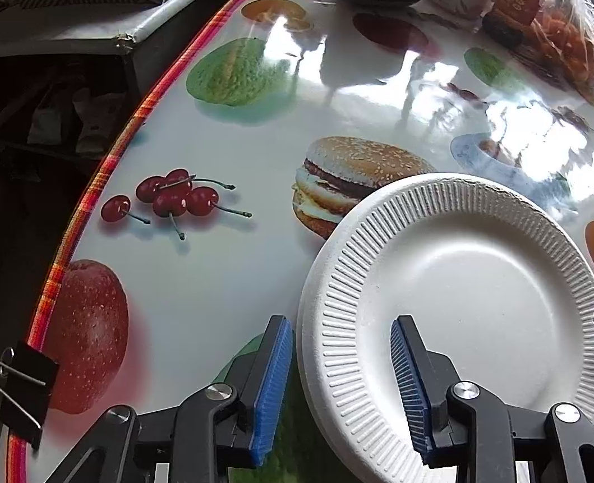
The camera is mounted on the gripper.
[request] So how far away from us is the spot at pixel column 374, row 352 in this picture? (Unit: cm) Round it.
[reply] 14 centimetres.
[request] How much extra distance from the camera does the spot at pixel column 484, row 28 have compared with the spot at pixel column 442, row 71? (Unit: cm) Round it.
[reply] 8 centimetres.
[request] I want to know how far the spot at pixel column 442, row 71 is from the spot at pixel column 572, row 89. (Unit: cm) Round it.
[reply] 26 centimetres.
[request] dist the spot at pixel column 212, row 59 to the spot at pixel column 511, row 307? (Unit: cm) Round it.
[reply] 27 centimetres.
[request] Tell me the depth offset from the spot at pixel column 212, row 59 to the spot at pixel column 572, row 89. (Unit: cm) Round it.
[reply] 9 centimetres.
